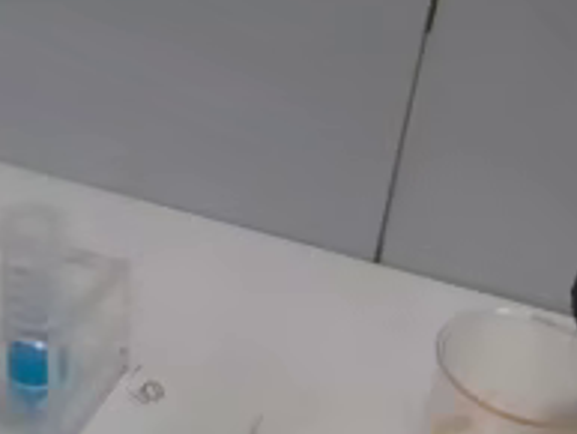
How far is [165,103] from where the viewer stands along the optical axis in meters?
0.672

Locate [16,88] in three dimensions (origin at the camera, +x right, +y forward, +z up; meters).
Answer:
(-0.201, 0.704, 0.094)

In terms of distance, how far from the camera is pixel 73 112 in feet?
2.295

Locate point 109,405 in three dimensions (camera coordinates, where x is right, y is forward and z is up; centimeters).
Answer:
(-9.9, 52.1, -10.4)

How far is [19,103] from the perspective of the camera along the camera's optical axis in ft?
2.325

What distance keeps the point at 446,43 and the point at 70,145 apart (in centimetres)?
28.0

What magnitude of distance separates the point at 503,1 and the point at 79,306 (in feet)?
0.952

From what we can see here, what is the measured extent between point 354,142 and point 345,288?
0.310ft

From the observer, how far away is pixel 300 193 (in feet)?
2.206

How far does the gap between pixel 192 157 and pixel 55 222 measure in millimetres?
108

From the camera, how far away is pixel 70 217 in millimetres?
689

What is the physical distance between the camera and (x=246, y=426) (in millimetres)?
521

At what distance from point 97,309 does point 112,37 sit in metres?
0.226

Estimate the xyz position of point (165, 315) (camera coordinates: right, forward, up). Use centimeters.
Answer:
(-7.8, 60.0, -6.2)

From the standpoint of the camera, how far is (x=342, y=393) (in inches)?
21.84

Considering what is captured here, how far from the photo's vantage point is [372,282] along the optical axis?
65.8 cm

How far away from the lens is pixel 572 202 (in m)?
0.619

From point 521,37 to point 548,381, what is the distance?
0.213 m
